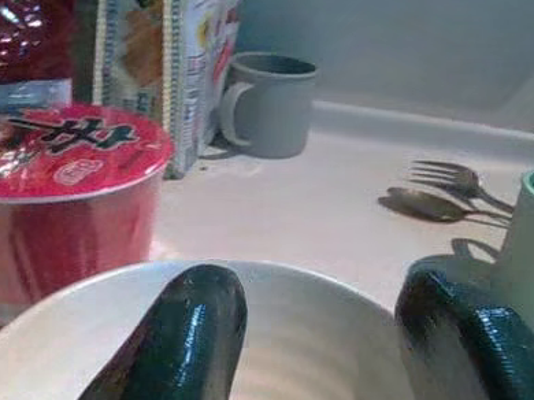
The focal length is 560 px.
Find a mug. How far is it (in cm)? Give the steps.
Location: (269, 95)
Edges: (224, 96), (310, 114)
Size in pixels = √((310 - 224)² + (114 - 96)²) = 88 px
Physical size ≈ 8.4 cm
Depth = focal length · physical size / size in pixels = 560 · 8.4 / 88 = 53.5 cm
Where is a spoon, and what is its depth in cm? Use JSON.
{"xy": [427, 204], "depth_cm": 46.6}
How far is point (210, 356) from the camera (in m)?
0.07
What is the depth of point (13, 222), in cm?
24.6
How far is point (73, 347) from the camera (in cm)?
19.8
